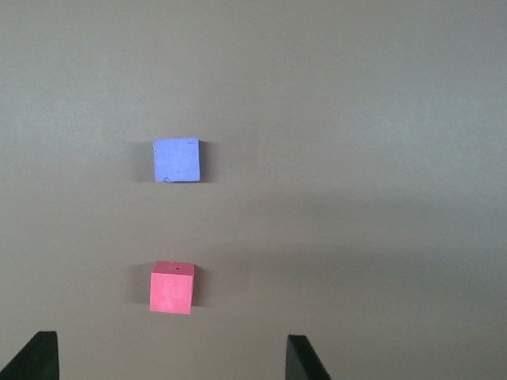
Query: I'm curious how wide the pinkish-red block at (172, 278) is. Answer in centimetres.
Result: 5.9 cm
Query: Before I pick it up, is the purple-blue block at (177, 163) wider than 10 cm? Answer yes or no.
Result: no
